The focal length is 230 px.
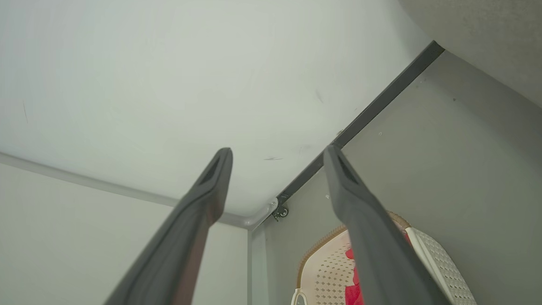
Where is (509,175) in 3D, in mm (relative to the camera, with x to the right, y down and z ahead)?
(394, 39, 375)

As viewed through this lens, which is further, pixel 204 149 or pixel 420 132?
pixel 204 149

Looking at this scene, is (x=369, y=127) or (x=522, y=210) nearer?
(x=522, y=210)

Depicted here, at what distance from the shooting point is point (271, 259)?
0.88 metres

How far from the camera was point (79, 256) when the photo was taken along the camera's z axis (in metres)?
0.61

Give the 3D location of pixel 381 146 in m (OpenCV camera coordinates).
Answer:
(0.292, -0.015, 0.615)

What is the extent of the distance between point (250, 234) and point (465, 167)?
2.388 ft

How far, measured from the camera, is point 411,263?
0.06 meters

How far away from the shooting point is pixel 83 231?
0.64m

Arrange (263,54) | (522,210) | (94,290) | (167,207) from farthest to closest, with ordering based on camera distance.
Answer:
(167,207), (94,290), (263,54), (522,210)

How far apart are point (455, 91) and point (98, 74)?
31.04 inches

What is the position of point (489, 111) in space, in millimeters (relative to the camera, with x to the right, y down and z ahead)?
(410, -77, 427)

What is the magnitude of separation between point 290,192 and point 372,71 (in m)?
0.51

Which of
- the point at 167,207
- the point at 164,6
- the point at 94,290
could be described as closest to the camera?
the point at 164,6

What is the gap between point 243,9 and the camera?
43.8 cm

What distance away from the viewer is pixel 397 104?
0.61 meters

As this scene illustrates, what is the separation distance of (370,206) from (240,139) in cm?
62.2

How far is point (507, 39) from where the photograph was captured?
20.2cm

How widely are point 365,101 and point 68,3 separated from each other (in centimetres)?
69.2

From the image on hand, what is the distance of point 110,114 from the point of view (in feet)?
1.90

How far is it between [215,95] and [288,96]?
185mm

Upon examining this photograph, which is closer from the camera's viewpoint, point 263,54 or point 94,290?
point 263,54

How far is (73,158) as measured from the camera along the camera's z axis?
26.44 inches
